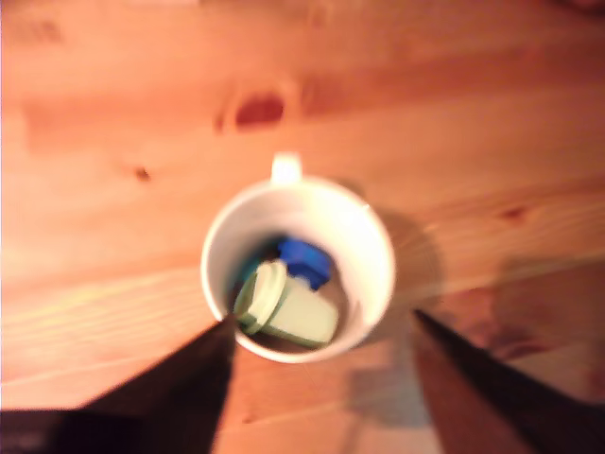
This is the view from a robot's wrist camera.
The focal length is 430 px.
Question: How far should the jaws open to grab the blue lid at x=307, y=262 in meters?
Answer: 0.020 metres

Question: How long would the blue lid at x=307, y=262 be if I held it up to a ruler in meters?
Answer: 0.034 metres

